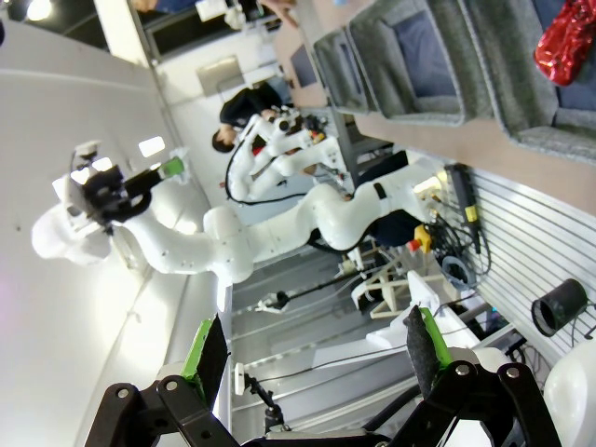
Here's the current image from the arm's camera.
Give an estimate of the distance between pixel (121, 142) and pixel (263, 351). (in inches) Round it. 116 inches.
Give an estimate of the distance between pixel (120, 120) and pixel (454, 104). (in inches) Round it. 149 inches.
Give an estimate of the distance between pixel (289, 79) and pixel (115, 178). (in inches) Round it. 92 inches.
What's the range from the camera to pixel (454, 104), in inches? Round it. 20 inches.
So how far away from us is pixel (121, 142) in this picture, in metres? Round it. 3.24 metres.
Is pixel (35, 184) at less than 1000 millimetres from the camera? No.
